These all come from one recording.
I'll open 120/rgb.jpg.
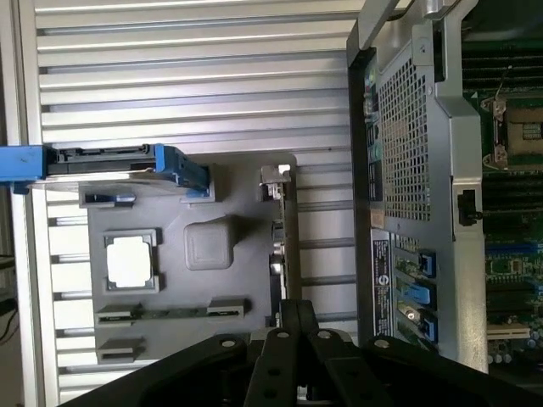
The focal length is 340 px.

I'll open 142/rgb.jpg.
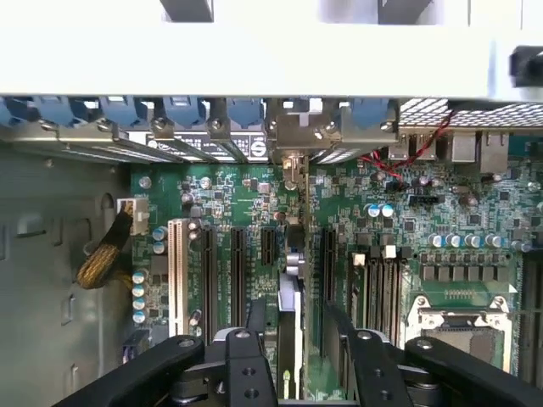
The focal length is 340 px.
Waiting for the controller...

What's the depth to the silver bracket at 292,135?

About 119 mm.

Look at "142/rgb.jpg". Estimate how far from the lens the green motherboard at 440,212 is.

231 mm.

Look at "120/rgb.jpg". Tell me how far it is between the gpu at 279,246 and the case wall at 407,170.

116 mm or so.

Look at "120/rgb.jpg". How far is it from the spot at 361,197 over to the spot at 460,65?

Close to 158 mm.

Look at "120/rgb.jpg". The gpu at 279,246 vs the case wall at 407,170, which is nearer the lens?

Should be the case wall.

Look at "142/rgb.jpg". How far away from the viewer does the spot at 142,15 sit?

That's 239 mm.

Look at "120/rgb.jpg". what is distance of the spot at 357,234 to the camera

The depth is 335 mm.

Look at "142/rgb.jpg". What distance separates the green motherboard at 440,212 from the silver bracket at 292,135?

Estimated: 160 mm.

